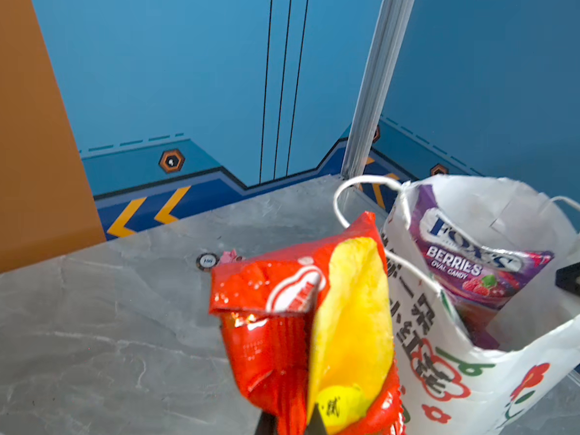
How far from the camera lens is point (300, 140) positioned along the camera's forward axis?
748mm

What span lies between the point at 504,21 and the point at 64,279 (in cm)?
79.0

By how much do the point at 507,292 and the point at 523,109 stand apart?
1.181 feet

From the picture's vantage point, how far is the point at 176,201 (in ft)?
2.116

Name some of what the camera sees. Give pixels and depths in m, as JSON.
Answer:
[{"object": "red-and-yellow snack packet", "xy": [305, 333], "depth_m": 0.084}, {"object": "bag", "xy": [545, 353], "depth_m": 0.235}]

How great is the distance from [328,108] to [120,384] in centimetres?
61.6

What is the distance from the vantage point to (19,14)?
38.6 cm

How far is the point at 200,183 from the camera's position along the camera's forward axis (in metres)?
0.655

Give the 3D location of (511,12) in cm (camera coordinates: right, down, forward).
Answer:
(34.5, -29.6, 52.5)

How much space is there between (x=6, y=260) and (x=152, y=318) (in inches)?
10.22

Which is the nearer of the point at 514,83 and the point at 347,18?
the point at 514,83

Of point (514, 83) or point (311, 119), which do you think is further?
point (311, 119)

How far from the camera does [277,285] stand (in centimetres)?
7.9

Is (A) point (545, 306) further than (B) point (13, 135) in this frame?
No

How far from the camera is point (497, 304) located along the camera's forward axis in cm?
32.9

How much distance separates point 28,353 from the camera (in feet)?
1.373

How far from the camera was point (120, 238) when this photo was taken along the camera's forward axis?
1.936ft

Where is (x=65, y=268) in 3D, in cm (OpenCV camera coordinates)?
(-36.1, 7.7, 52.6)
